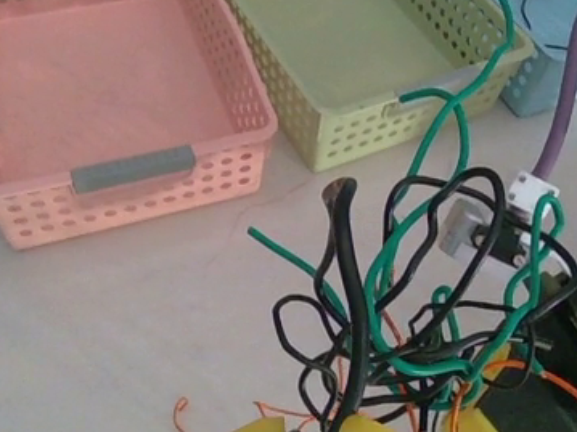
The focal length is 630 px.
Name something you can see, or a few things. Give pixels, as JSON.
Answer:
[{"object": "knot", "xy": [433, 304]}]

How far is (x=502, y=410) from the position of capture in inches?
11.61

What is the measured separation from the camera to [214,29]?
54.2 cm

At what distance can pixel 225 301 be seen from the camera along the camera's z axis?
0.46m

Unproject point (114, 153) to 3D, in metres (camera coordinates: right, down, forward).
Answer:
(-0.141, -0.051, 0.520)

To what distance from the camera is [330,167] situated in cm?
52.9

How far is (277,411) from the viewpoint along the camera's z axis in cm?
41.2

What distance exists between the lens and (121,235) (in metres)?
0.48

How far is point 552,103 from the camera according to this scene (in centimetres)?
58.0

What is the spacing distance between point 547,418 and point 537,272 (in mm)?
74

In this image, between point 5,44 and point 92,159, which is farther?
point 5,44

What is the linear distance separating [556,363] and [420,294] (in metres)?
0.18

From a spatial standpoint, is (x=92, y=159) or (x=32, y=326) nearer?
(x=32, y=326)

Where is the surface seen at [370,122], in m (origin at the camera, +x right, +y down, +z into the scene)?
(0.064, -0.073, 0.496)

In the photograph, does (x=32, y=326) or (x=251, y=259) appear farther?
(x=251, y=259)

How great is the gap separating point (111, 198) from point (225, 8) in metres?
0.18

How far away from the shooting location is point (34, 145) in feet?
1.70

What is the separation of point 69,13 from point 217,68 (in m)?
0.17
